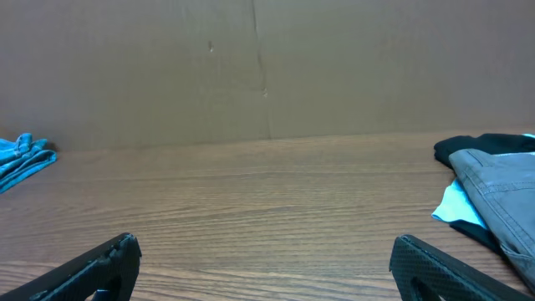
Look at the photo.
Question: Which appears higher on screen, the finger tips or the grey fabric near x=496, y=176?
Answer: the grey fabric near x=496, y=176

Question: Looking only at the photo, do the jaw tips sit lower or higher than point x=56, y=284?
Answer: higher

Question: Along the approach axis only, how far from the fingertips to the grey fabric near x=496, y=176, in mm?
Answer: 219

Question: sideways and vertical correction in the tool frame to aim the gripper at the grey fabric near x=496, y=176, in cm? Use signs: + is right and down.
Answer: +28.6, +9.8

